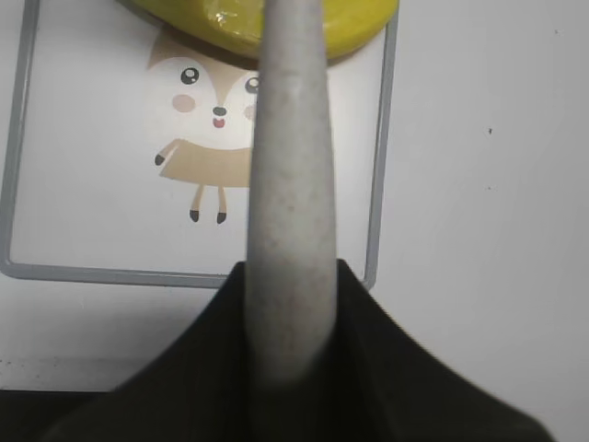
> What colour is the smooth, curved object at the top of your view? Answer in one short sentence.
It is yellow.
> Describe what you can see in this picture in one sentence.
A long, pale, blurry rod-shaped object runs up the middle of the view from the dark gripper, over a flat rectangular board printed with a cartoon animal, with a smooth, curved yellow object at the top.
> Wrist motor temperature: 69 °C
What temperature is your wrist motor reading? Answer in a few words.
69 °C
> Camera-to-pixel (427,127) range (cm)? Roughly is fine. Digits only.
30
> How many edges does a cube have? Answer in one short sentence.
A cube has 12 edges.
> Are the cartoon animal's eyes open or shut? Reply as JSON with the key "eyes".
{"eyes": "open"}
